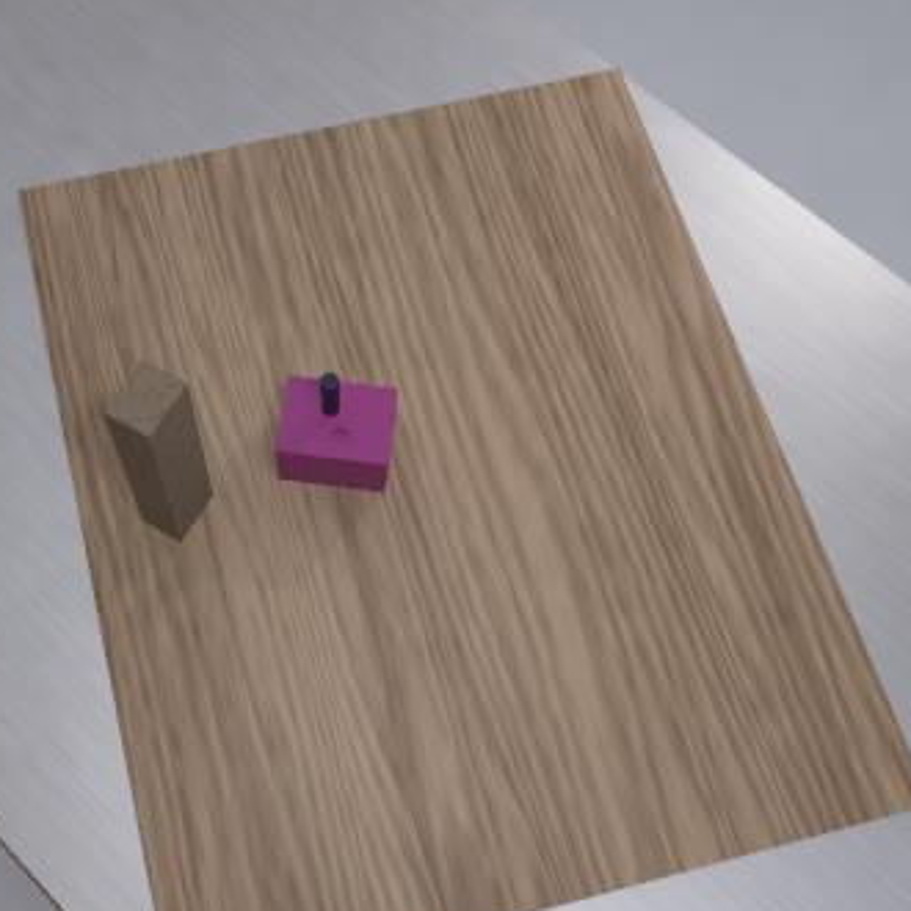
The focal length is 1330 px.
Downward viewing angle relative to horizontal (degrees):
64
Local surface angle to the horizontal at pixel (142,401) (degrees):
0
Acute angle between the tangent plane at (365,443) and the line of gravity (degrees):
90
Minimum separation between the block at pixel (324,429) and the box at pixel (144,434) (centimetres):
3.8
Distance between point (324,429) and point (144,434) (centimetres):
13.8
